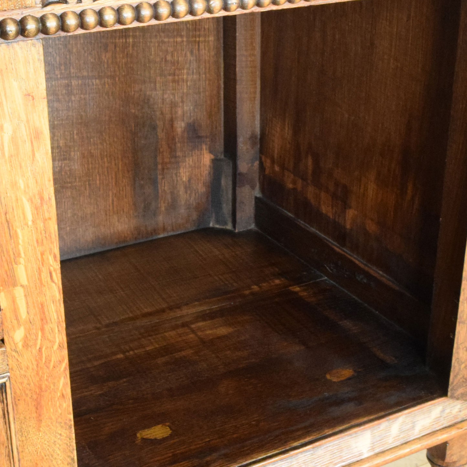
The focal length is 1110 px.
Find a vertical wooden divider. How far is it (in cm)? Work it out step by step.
Position in the image: (242, 111)
Endpoints: (240, 15), (244, 228)
Size in the image = sqrt((244 - 240)^2 + (228 - 15)^2) = 213 px
True size ≈ 34.4 cm
Distance from the camera = focal length * true size / size in the image = 1110 * 34.4 / 213 = 179.3 cm
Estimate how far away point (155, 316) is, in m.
1.623
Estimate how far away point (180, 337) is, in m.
1.578
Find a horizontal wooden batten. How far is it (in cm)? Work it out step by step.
Position in the image: (344, 270)
Endpoints: (257, 208), (426, 327)
Size in the image = sqrt((426 - 257)^2 + (327 - 208)^2) = 207 px
True size ≈ 31.4 cm
Distance from the camera = focal length * true size / size in the image = 1110 * 31.4 / 207 = 168.4 cm
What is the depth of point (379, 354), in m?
1.551
